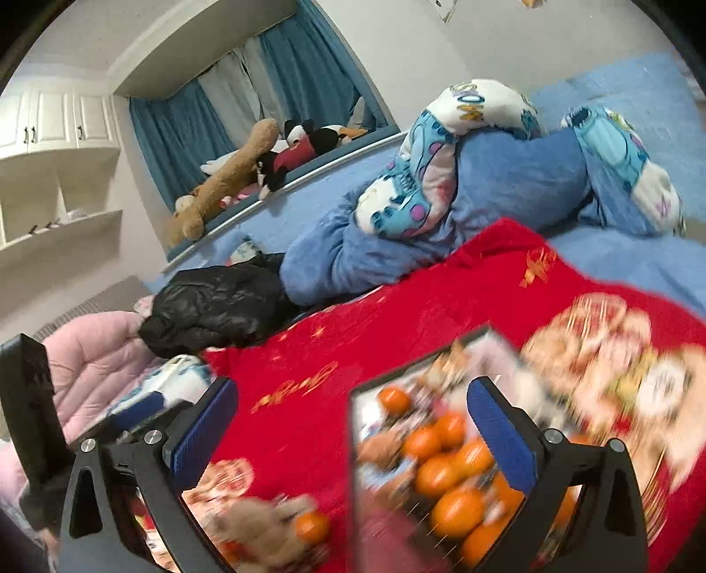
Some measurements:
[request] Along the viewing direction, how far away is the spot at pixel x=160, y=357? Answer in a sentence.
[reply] The estimated depth of the spot at pixel x=160, y=357 from the camera is 97.3 centimetres.
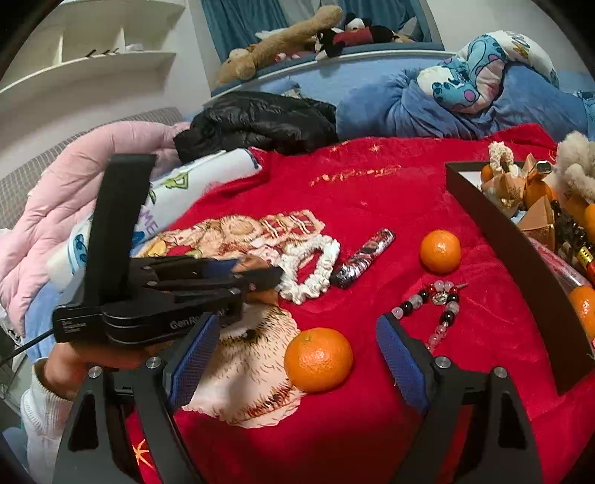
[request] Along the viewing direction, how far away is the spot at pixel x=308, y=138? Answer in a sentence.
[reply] The estimated depth of the spot at pixel x=308, y=138 from the camera is 64.3 centimetres.
